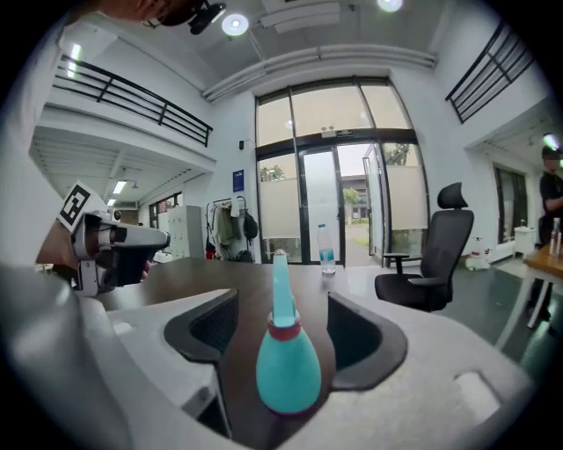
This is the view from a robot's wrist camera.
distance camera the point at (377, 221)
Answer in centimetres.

Around 232cm.

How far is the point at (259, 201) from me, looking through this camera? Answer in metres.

It's roughly 2.83m from the lens.

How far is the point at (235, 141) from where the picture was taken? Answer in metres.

The camera is 2.62m from the point at (235, 141).

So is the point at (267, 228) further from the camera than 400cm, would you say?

No

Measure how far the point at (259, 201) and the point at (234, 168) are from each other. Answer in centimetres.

About 92cm, straight-line.

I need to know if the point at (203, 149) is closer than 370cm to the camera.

Yes

